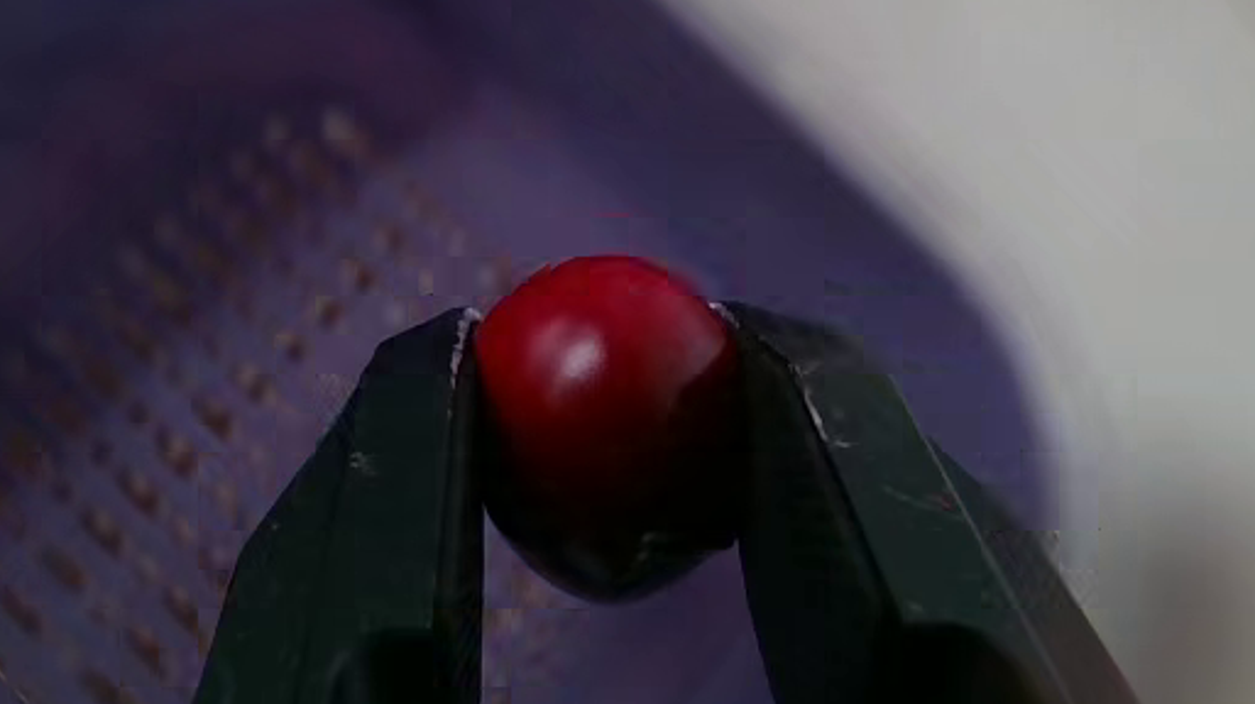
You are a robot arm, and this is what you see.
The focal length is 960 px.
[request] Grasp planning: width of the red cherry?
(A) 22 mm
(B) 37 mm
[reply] (A) 22 mm
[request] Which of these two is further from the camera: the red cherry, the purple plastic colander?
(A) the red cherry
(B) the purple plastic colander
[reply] (B) the purple plastic colander
